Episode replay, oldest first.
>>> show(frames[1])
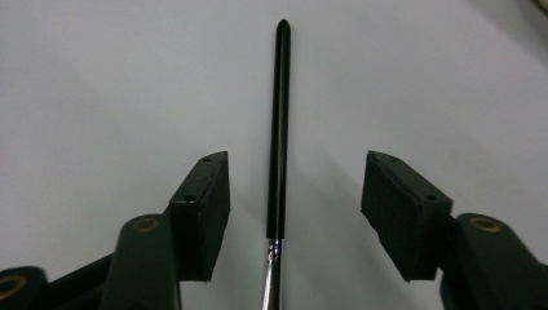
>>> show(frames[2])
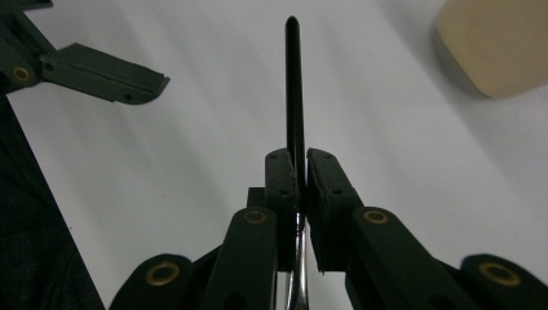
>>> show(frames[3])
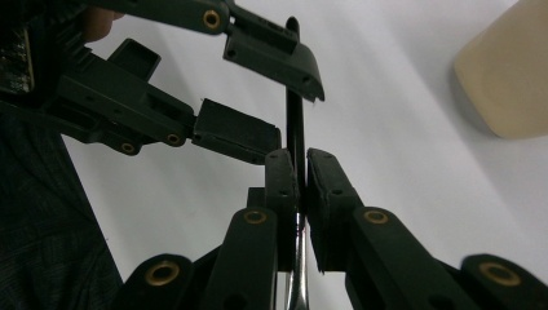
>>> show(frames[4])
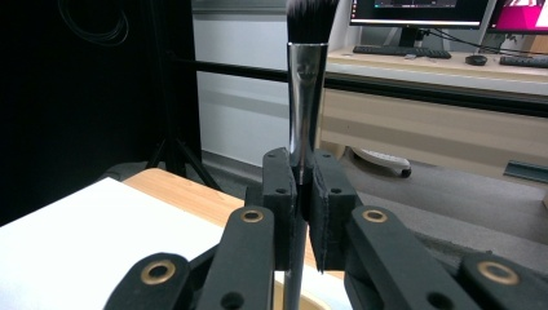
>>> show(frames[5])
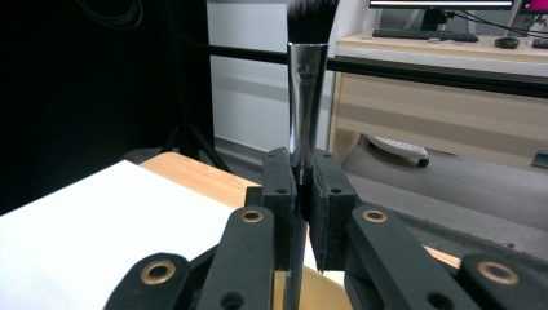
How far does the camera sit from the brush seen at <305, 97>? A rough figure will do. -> 8 cm
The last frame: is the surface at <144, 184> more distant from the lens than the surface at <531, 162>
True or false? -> false
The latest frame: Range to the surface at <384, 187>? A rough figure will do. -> 153 cm
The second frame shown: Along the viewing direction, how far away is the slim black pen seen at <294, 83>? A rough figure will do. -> 10 cm
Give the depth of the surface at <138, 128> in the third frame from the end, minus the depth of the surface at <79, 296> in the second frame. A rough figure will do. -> -14 cm
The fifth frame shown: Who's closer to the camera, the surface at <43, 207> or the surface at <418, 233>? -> the surface at <43, 207>
